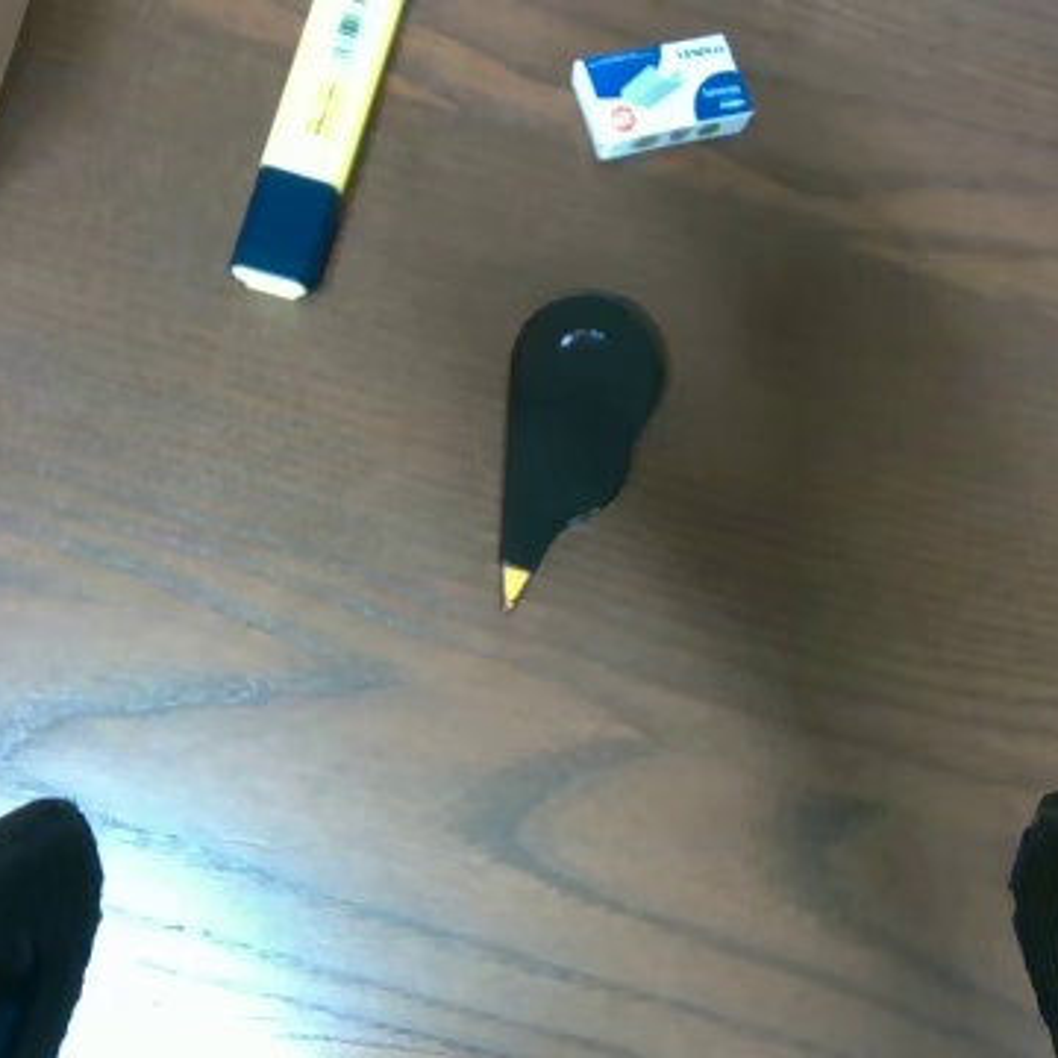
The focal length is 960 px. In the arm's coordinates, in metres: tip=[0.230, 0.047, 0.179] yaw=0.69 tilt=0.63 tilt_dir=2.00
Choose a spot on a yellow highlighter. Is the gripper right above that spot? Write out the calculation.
Yellow highlighter: pixel (289, 233)
Where the gripper would land: (424, 755)
Offset right in the picture ≈ -0.045 m
Offset up in the picture ≈ 0.150 m
Picture right, in the arm's axes = (cos(yaw), sin(yaw)) = (cos(0.69), sin(0.69)) = (0.771, 0.637)
Picture up, in the arm's axes = (-sin(yaw), cos(yaw)) = (-0.637, 0.771)
Move = offset right × picture right + offset up × picture up = -0.045 × (0.771, 0.637) + 0.150 × (-0.637, 0.771) = (-0.130, 0.087) m
Goal = tip + move = (0.230, 0.047) + (-0.130, 0.087) = (0.100, 0.134) m
Length of the move = √((-0.130)² + 0.087²) = 0.156 m
Lined up (within 0.02 m)? 0.156 ≥ 0.02, so no
